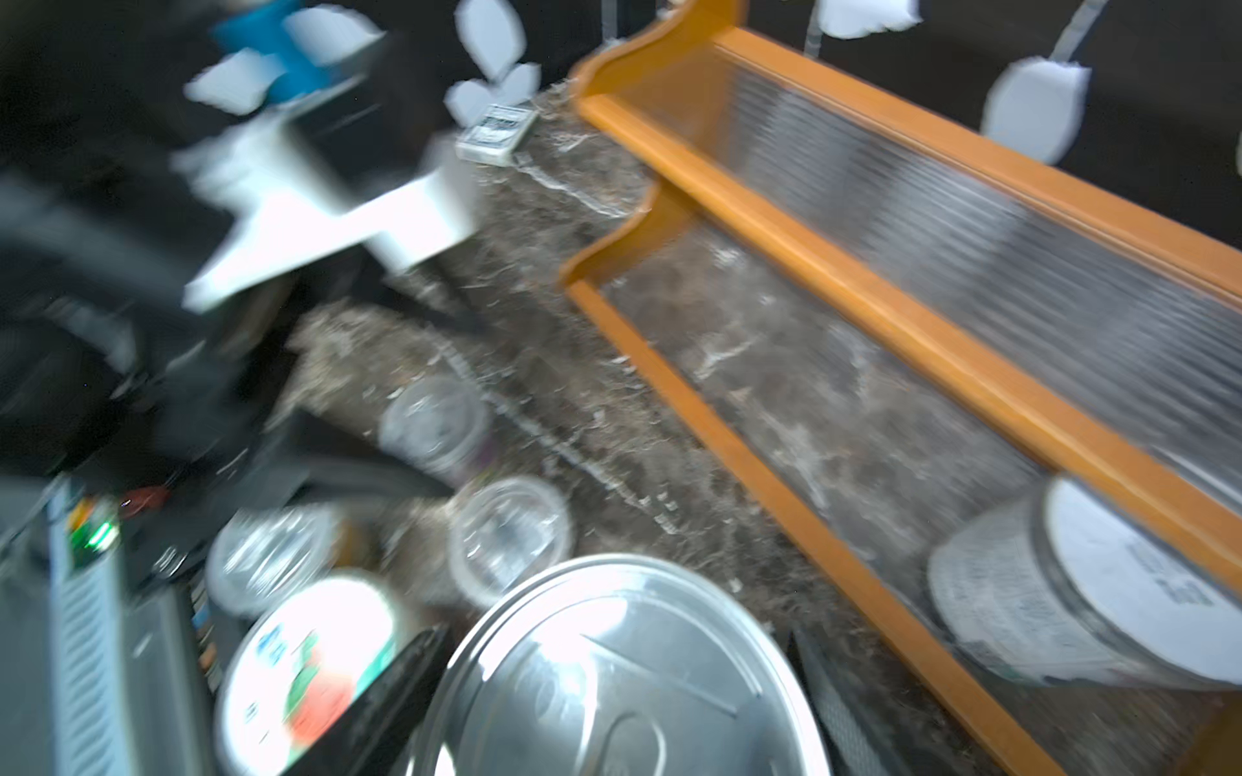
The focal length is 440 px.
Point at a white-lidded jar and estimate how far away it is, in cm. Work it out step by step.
Location: (437, 421)
Edges: (394, 400), (494, 452)
Size in the image = sqrt((494 - 394)^2 + (452 - 400)^2) = 113 px
Physical size: about 7.7 cm
Distance from the camera = focal length * physical size / size in the image = 440 * 7.7 / 113 = 30.0 cm
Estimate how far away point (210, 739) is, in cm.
26.7
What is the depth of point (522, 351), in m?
0.398
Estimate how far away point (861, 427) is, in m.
0.338
